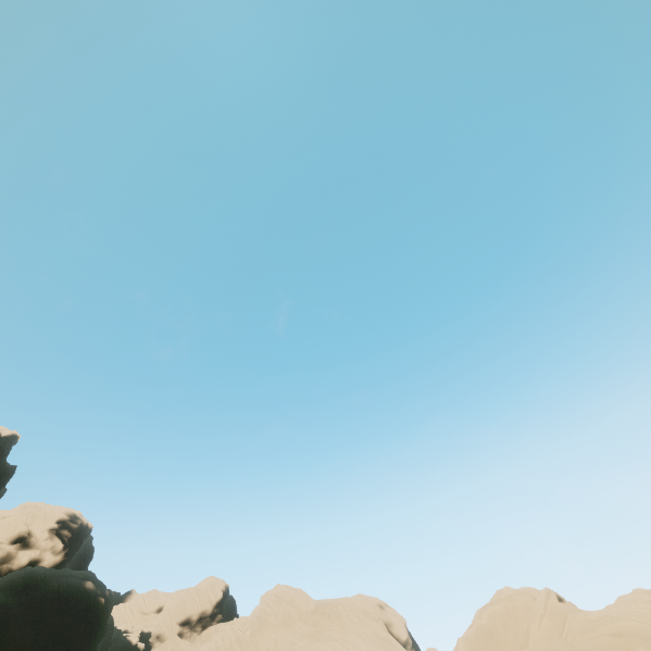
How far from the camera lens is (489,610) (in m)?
21.8

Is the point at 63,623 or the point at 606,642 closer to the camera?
the point at 606,642

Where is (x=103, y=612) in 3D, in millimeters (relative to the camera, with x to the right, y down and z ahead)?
(-22354, 28823, 33645)

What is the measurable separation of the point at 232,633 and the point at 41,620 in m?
61.4

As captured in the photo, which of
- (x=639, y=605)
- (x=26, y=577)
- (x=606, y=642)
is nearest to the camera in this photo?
(x=606, y=642)

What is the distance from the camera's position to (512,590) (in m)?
21.5

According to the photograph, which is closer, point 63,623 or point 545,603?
point 545,603

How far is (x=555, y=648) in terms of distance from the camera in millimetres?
14846

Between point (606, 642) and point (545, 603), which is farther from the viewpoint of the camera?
point (545, 603)

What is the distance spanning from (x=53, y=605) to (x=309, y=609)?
61.3 metres

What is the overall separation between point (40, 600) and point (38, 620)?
7.31ft

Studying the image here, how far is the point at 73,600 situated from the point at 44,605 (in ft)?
7.92

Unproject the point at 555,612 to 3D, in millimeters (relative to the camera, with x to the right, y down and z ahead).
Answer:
(11875, 14909, 18037)

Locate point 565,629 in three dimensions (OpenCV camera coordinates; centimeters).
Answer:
(1168, 1492, 1702)

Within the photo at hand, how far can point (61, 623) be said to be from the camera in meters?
29.6

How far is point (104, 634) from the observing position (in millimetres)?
33389

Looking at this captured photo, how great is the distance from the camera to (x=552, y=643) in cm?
1513

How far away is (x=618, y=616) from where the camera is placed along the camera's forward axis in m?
15.5

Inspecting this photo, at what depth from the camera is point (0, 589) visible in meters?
33.4

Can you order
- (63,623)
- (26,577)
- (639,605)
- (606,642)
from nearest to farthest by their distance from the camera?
(606,642) → (639,605) → (63,623) → (26,577)

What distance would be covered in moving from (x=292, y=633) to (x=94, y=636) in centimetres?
5523

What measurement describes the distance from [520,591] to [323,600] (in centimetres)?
7254

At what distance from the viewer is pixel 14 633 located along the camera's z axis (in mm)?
27392
